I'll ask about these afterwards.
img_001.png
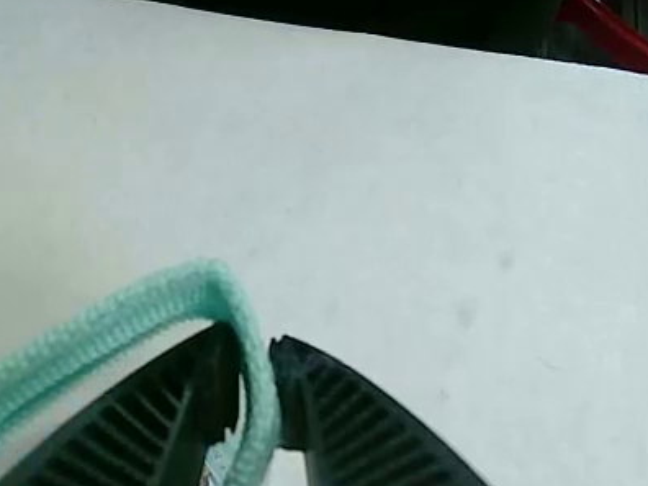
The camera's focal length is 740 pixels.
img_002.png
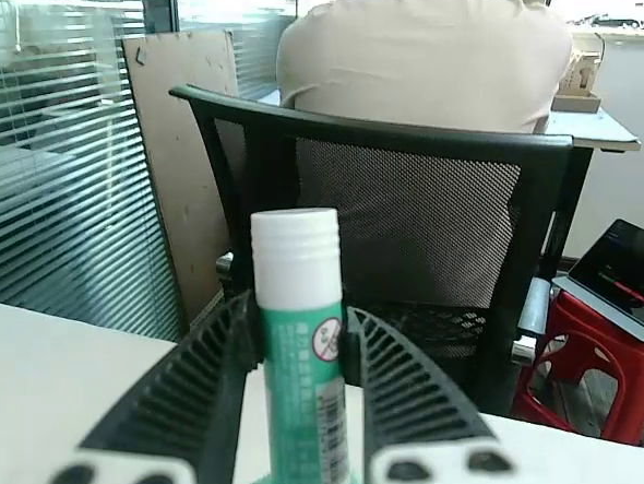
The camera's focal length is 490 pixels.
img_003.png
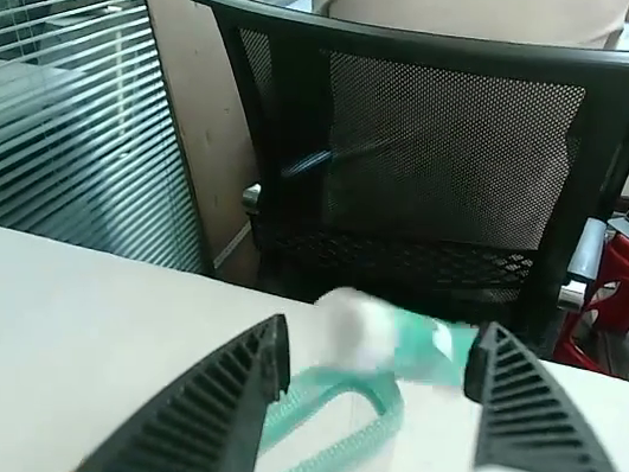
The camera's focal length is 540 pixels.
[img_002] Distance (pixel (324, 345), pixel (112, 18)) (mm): 915
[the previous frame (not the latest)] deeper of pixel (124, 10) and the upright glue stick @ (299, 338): pixel (124, 10)
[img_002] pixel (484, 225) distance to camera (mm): 543
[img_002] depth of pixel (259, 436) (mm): 403
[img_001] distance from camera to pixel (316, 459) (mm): 107
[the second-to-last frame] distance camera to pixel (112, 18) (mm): 853
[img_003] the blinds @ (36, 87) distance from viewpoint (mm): 739
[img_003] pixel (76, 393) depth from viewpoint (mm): 415
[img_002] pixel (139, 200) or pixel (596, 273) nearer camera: pixel (139, 200)
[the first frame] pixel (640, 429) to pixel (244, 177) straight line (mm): 178
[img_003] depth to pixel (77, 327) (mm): 467
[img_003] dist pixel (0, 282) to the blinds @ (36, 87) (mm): 343
